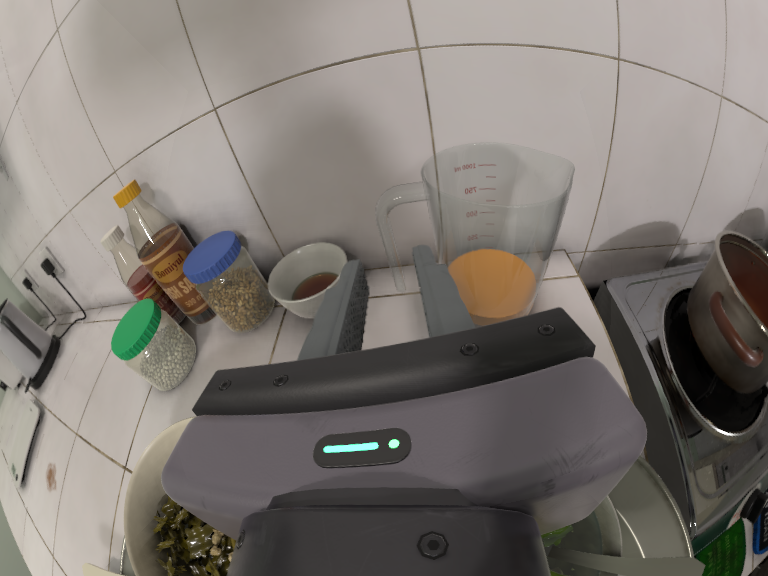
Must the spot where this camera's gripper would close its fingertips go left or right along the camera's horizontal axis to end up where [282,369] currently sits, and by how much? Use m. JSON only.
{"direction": "left", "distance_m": 0.033}

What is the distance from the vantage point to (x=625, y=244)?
0.307 metres

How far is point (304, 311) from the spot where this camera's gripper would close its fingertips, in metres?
0.141

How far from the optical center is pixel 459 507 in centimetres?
3.2

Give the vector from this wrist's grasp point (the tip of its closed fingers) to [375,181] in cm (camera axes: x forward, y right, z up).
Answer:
(9.4, -1.2, 9.6)

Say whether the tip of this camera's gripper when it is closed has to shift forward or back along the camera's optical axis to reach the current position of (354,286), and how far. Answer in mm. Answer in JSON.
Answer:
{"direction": "back", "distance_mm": 36}

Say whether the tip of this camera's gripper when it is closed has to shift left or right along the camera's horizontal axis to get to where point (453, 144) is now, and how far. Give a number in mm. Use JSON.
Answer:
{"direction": "right", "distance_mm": 62}

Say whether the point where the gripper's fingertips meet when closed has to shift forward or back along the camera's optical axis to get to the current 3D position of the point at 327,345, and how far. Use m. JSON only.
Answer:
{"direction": "back", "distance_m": 0.083}

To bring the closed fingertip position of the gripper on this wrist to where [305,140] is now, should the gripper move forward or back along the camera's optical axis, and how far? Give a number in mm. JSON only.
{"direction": "forward", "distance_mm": 61}

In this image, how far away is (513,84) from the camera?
0.194 meters

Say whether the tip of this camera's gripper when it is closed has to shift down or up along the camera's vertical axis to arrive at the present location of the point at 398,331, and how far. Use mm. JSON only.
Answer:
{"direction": "down", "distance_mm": 56}

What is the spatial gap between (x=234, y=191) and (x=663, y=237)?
1.940 feet

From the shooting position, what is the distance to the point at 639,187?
0.795 ft

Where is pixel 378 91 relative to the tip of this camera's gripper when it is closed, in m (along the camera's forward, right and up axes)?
(0.026, -0.009, 0.159)

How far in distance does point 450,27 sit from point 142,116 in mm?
329

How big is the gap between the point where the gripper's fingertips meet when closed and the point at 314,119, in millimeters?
166

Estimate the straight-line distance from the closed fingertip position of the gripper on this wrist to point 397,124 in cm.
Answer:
14.6

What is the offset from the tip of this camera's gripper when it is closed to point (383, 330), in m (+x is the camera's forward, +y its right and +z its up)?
(0.111, -0.004, -0.055)

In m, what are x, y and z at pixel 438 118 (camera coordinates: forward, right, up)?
(0.227, 0.049, 0.153)

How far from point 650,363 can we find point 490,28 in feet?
1.166
